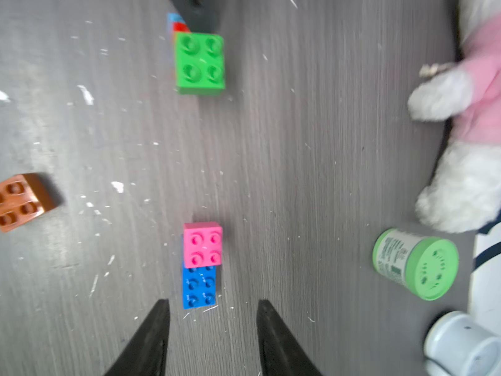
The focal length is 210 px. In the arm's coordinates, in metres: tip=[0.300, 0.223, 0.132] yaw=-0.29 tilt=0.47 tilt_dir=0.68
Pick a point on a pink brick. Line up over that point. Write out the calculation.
Pink brick: pixel (203, 245)
Spot straight below the gripper: (195, 246)
Error right in the picture ≈ 0.006 m
Error up in the picture ≈ 0.000 m
Picture right, in the arm's axes = (cos(yaw), sin(yaw)) = (cos(-0.29), sin(-0.29)) = (0.958, -0.286)
Picture up, in the arm's axes = (-sin(yaw), cos(yaw)) = (0.286, 0.958)
Move = error right · picture right + error up · picture up = 0.006 · (0.958, -0.286) + 0.000 · (0.286, 0.958) = (0.006, -0.002) m
Goal = tip + move = (0.300, 0.223) + (0.006, -0.002) = (0.306, 0.221) m
Length of the move = √(0.006² + (-0.002)²) = 0.006 m
Lined up already (within 0.02 m)? 0.006 < 0.02, so yes
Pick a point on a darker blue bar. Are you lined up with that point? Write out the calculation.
Darker blue bar: pixel (198, 285)
Spot straight below the gripper: (195, 246)
Error right in the picture ≈ 0.004 m
Error up in the picture ≈ -0.039 m
Picture right, in the arm's axes = (cos(yaw), sin(yaw)) = (cos(-0.29), sin(-0.29)) = (0.958, -0.286)
Picture up, in the arm's axes = (-sin(yaw), cos(yaw)) = (0.286, 0.958)
Move = error right · picture right + error up · picture up = 0.004 · (0.958, -0.286) + (-0.039) · (0.286, 0.958) = (-0.007, -0.039) m
Goal = tip + move = (0.300, 0.223) + (-0.007, -0.039) = (0.293, 0.184) m
Length of the move = √((-0.007)² + (-0.039)²) = 0.040 m
Lined up (within 0.02 m)? 0.040 ≥ 0.02, so no
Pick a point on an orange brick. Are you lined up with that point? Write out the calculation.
Orange brick: pixel (15, 201)
Spot straight below the gripper: (195, 246)
Error right in the picture ≈ -0.131 m
Error up in the picture ≈ 0.036 m
Picture right, in the arm's axes = (cos(yaw), sin(yaw)) = (cos(-0.29), sin(-0.29)) = (0.958, -0.286)
Picture up, in the arm's axes = (-sin(yaw), cos(yaw)) = (0.286, 0.958)
Move = error right · picture right + error up · picture up = -0.131 · (0.958, -0.286) + 0.036 · (0.286, 0.958) = (-0.115, 0.072) m
Goal = tip + move = (0.300, 0.223) + (-0.115, 0.072) = (0.185, 0.295) m
Length of the move = √((-0.115)² + 0.072²) = 0.136 m
Lined up (within 0.02 m)? 0.136 ≥ 0.02, so no
